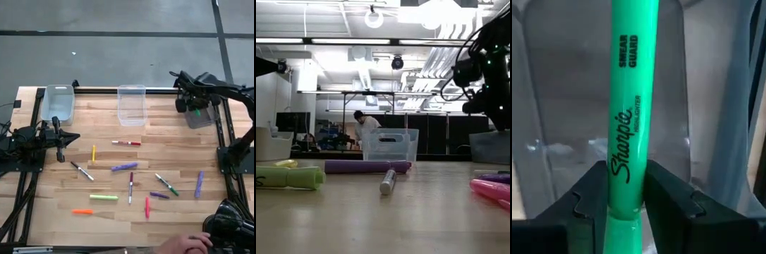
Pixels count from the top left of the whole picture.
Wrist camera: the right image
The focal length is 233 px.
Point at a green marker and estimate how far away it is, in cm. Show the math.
Position in the image: (628, 86)
Endpoints: (609, 128), (649, 130)
Apparent size = √((649 - 609)² + (130 - 128)²) = 40 px
Real size ≈ 1.5 cm
Distance from the camera = focal length × real size / apparent size = 233 × 1.5 / 40 = 8.7 cm
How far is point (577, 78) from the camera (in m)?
0.165
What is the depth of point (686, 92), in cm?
19.0
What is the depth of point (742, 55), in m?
0.192
